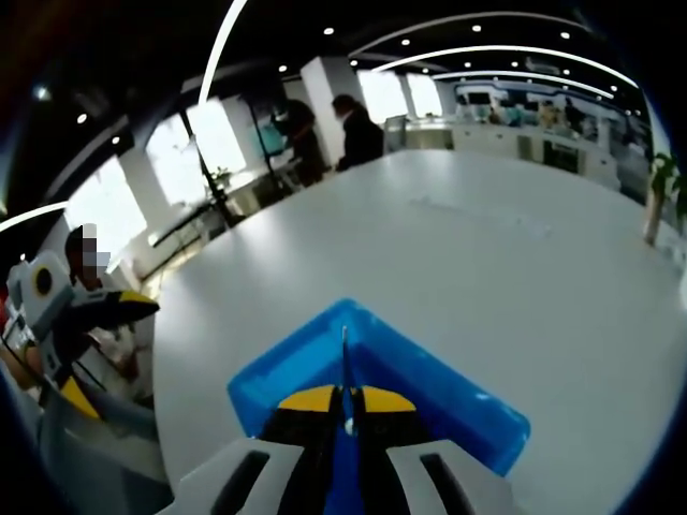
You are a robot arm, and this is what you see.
Depth reading at the point at 338,199? (Unit: cm) Answer in JSON.
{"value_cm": 58.2}
Tell me how far into the scene the container at 456,400 sits, measured from the camera. (Unit: cm) Answer in JSON.
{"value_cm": 11.7}
How far from the camera would you say the point at 308,412 is? (Unit: cm) Answer in JSON.
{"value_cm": 7.4}
I'd like the distance from the camera to the point at 256,165. (Unit: cm) Answer in JSON.
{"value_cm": 341.9}
Is the point at 444,398 less than 30 cm out from the lens? Answer in JSON.
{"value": true}
